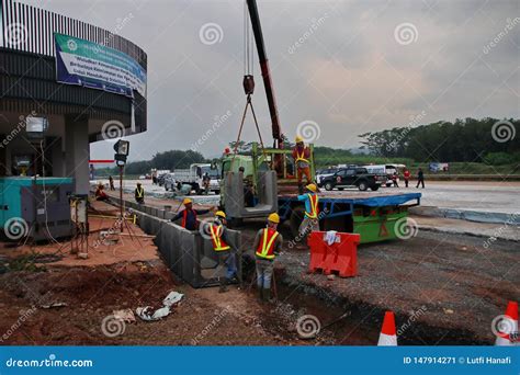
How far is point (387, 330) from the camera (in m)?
4.582
